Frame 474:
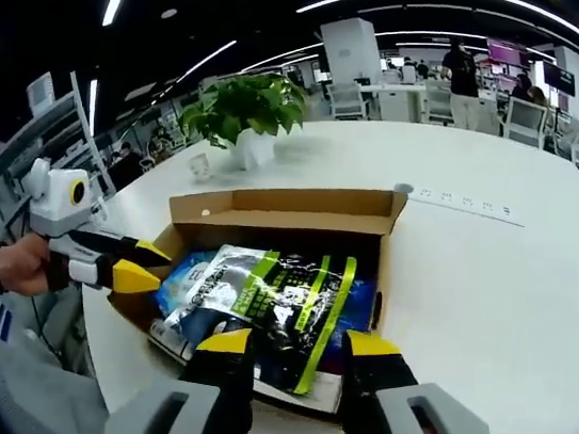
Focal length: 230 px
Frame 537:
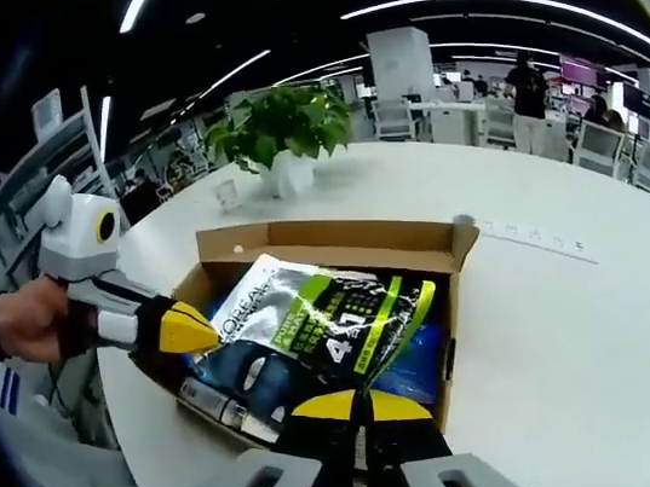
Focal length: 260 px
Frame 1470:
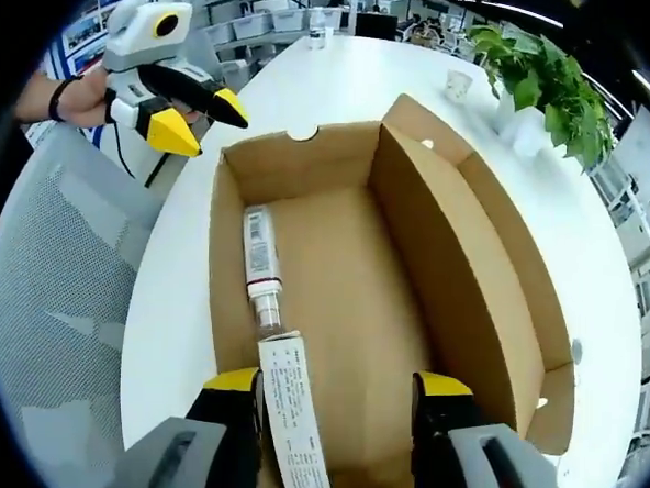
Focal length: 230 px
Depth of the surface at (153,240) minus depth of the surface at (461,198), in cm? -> 4.1 cm
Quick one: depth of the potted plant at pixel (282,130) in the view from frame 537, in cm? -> 55.0 cm
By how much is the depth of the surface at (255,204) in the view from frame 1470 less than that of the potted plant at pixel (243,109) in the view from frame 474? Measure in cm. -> 29.7 cm
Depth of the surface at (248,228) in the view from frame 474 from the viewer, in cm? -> 24.7 cm
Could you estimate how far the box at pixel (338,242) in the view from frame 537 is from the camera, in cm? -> 38.4 cm
